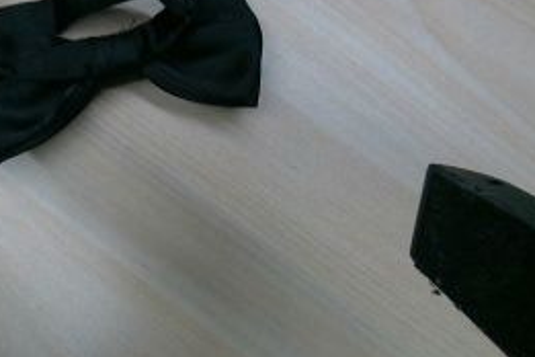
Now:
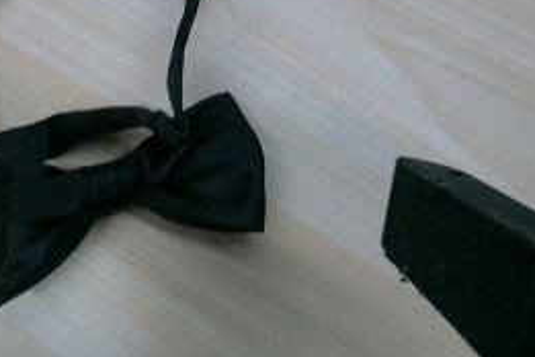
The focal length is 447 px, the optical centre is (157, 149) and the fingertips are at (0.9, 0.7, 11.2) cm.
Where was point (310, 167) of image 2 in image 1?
[303, 56]
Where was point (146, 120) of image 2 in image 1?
out of view
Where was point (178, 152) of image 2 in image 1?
[183, 25]
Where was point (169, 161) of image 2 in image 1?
[173, 33]
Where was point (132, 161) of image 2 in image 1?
[137, 33]
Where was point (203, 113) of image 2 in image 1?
out of view
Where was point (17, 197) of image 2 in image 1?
[23, 64]
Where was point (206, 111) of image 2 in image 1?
out of view
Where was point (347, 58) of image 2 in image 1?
out of view
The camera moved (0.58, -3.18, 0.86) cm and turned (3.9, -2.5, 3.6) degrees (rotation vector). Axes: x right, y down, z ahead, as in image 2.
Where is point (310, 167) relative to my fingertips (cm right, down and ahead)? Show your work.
Match in image 1: (303, 56)
Lens distortion: small
Corrected for the turn = (303, 56) rotated by (-3.9, 2.5, -3.6) degrees = (318, 77)
Parallax in y = 77 - 167 = -90 px
Pixels from centre = 77 - 149 = -72 px
Depth = (focal length · move down - pixels from centre · move ahead) / parallax = (447 · (-3.18) - (-72) · 0.86) / (-90) = (-1421.46 - (-61.92)) / (-90) = -1359.54 / (-90) = 15.1 cm
Right of the camera = (x - centre x) · depth / focal length = (310 - 157) · 15.1 / 447 = 5.2 cm
Down from the camera = (y - centre y) · depth / focal length = (167 - 149) · 15.1 / 447 = 0.6 cm
From the fingertips = (right, down, depth) - fingertips = (5.2, 0.6, 15.1) - (0.9, 0.7, 11.2) = (4.3, -0.1, 3.9) cm
Is that point where the fingertips would close? no
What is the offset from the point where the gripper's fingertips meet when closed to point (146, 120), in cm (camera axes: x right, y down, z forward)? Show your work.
Match in image 1: out of view, so can't triangulate
Estimated depth ≈ 15.0 cm
Right of the camera = (x - centre x) · depth / focal length = (146 - 157) · 15.0 / 447 = -0.4 cm
Down from the camera = (y - centre y) · depth / focal length = (120 - 149) · 15.0 / 447 = -1.0 cm
From the fingertips = (right, down, depth) - fingertips = (-0.4, -1.0, 15.0) - (0.9, 0.7, 11.2) = (-1.3, -1.7, 3.8) cm
Is that point where the fingertips would close? no
